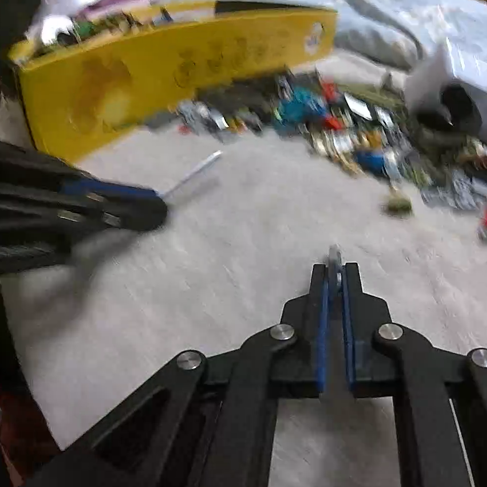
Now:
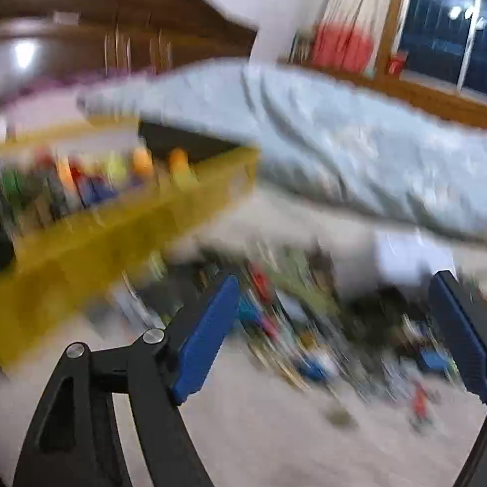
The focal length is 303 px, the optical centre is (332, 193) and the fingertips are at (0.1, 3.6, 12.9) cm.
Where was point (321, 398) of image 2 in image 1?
[381, 189]
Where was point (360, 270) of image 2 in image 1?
[428, 75]
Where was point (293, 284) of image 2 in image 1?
[361, 92]
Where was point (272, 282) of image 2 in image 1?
[340, 90]
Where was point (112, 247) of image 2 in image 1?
[182, 58]
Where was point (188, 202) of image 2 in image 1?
[263, 41]
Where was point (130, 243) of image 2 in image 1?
[200, 58]
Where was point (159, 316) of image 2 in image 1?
[220, 114]
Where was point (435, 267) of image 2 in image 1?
out of view
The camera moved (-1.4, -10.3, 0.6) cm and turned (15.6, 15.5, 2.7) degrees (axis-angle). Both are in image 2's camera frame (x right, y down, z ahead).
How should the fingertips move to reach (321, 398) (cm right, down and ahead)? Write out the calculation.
Match in image 1: (381, 189)
Lens distortion: too large to triangulate
Depth by eye ≈ 19.1 cm
Right of the camera ≈ -0.8 cm
Down from the camera ≈ 15.5 cm
From the fingertips = (right, down, depth) - fingertips = (-0.8, 15.5, 19.1) - (0.1, 3.6, 12.9) = (-0.9, 11.9, 6.2) cm
Would the fingertips close on that exact spot? no
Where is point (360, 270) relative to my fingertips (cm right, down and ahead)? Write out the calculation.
Match in image 1: (428, 75)
Lens distortion: too large to triangulate
Depth by eye ≈ 27.8 cm
Right of the camera = (x - centre x) × depth / focal length = (360 - 332) × 27.8 / 303 = 2.6 cm
Down from the camera = (y - centre y) × depth / focal length = (270 - 193) × 27.8 / 303 = 7.1 cm
From the fingertips = (right, down, depth) - fingertips = (2.6, 7.1, 27.8) - (0.1, 3.6, 12.9) = (2.5, 3.5, 14.9) cm
Would the fingertips close on that exact spot? no
